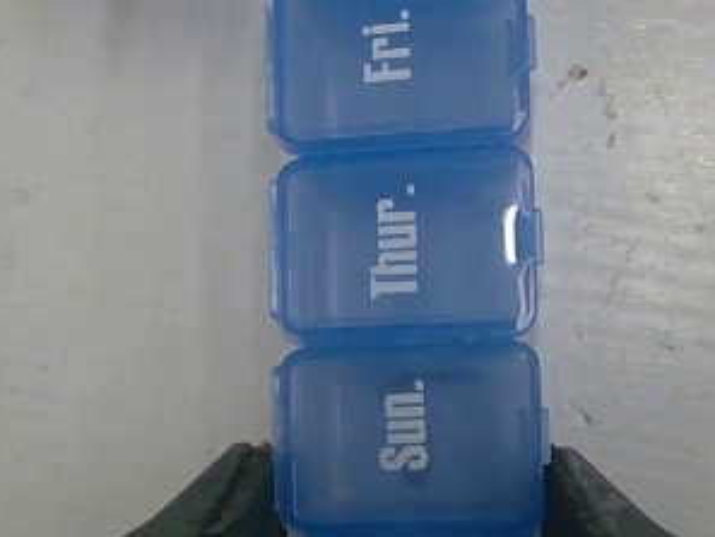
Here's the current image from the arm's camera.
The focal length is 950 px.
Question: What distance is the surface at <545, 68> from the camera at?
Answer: approx. 16.0 centimetres

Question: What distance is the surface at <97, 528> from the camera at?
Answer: approx. 16.8 centimetres

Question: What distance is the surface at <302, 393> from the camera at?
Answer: approx. 13.7 centimetres

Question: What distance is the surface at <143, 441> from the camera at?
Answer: approx. 16.8 centimetres

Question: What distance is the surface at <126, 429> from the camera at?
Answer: approx. 16.9 centimetres

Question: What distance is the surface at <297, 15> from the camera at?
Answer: approx. 14.7 centimetres

